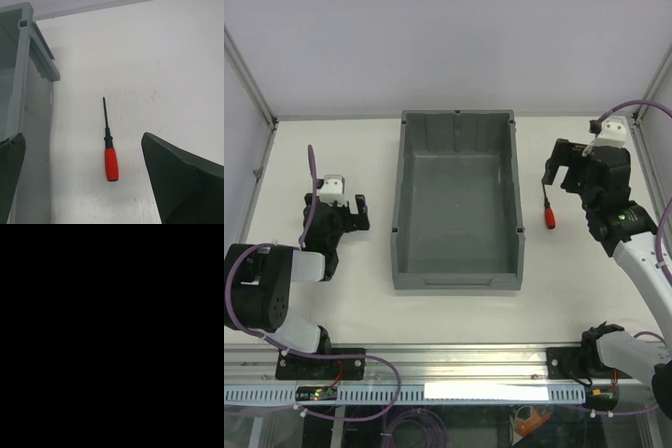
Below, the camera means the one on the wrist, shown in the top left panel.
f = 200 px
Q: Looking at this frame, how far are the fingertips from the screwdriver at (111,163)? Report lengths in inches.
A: 8.5in
